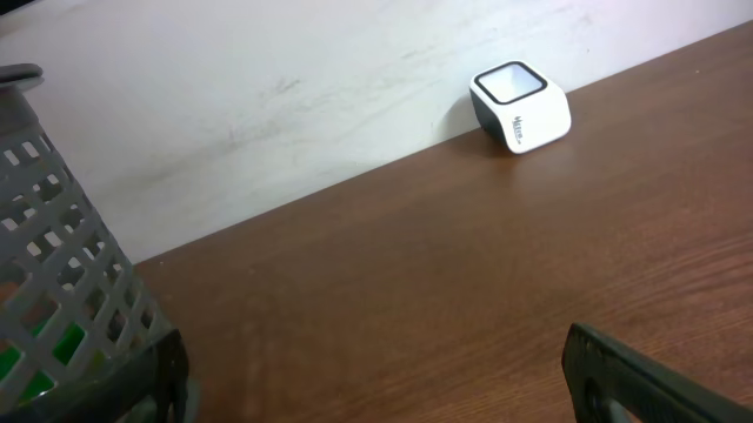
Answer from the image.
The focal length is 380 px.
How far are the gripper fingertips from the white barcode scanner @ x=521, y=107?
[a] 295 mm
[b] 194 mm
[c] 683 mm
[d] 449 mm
d
